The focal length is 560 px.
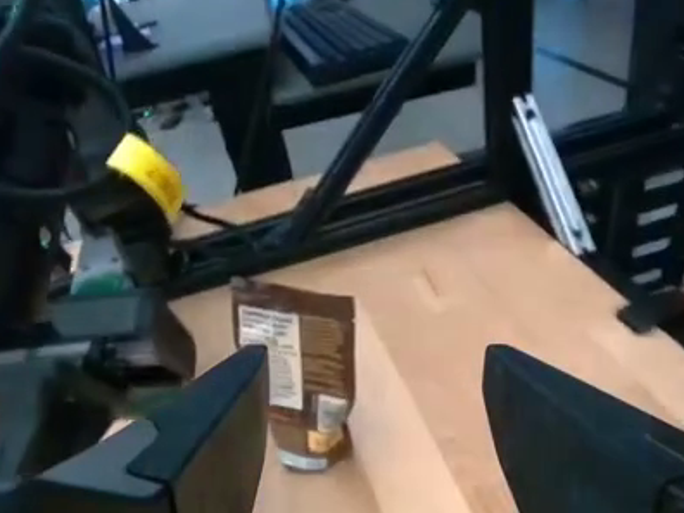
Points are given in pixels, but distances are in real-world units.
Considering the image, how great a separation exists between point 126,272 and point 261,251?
0.433ft

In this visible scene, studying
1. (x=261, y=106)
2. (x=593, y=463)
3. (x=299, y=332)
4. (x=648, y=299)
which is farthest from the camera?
(x=261, y=106)

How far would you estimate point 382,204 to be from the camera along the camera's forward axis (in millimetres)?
585

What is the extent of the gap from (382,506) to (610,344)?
0.200 metres

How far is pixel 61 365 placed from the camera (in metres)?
0.176

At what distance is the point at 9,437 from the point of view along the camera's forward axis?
0.170 metres

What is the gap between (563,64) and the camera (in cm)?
292.1

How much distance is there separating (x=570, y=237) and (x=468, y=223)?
9.7 cm

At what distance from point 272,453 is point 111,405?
0.626 feet

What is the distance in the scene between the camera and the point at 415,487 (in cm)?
32.6

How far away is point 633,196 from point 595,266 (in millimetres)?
178

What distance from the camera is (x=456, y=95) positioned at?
2.744 ft

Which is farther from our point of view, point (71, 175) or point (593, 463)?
point (71, 175)

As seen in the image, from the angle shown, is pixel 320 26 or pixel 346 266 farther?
pixel 320 26

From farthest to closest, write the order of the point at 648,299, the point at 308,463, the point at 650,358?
the point at 648,299 > the point at 650,358 > the point at 308,463

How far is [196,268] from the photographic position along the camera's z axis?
1.751ft

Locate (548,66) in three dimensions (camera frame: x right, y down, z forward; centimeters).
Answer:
(105.9, -97.5, 294.6)

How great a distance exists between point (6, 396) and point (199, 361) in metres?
0.276

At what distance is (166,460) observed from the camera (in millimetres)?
62

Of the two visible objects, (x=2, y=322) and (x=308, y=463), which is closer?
(x=2, y=322)

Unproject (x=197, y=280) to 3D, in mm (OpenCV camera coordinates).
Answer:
(-137, 23, 526)

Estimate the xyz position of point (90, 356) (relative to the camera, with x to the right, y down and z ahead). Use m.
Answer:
(-0.083, 0.033, 0.181)

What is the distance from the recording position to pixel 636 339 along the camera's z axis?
15.54 inches
